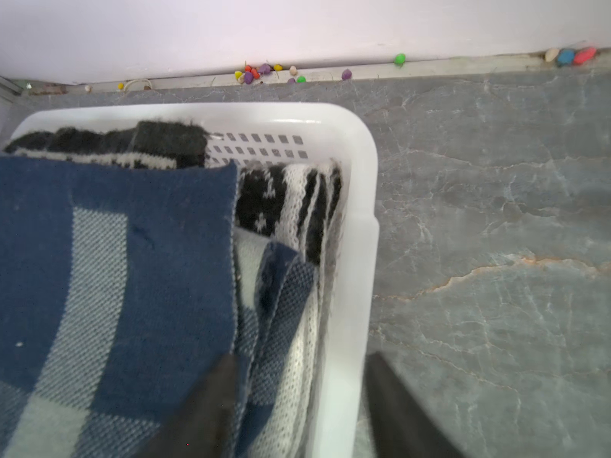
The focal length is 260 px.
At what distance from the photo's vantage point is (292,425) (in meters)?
0.114

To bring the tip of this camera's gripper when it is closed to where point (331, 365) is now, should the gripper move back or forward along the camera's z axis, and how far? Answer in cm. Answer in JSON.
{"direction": "forward", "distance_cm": 2.2}

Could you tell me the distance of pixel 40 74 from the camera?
416 mm

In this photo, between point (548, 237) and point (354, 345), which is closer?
point (354, 345)

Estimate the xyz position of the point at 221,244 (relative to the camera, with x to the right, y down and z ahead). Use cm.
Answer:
(-3.7, 0.6, 11.1)

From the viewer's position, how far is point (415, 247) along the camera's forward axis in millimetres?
218

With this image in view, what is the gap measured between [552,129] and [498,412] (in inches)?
8.00

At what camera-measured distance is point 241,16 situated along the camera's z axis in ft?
0.806

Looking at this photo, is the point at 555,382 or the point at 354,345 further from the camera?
the point at 555,382

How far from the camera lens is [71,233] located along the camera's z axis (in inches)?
5.02

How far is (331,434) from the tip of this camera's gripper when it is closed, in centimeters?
3.9

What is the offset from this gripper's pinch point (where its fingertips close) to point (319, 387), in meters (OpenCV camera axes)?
(0.010, 0.017, 0.021)

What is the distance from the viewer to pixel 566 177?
20.2 centimetres

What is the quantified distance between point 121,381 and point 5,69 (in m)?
0.641

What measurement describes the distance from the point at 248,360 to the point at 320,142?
121 mm

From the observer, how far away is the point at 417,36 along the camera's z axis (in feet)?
0.713

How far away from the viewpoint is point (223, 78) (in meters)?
0.326

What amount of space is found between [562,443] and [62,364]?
0.946 feet

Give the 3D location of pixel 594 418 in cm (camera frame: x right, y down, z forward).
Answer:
(18.1, 11.1, 17.1)

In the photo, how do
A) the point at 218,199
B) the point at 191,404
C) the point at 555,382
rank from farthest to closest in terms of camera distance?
the point at 555,382, the point at 218,199, the point at 191,404

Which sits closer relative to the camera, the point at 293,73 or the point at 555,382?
the point at 555,382

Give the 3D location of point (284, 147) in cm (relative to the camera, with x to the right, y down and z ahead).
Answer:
(-1.5, -5.2, 17.7)

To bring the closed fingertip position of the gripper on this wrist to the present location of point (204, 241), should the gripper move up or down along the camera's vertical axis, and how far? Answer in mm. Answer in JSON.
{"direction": "up", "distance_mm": 44}

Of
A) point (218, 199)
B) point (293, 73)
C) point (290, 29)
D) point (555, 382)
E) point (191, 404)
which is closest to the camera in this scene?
point (191, 404)

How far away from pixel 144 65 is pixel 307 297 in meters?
0.404

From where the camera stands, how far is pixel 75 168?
13.1 centimetres

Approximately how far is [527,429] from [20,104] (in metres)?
0.788
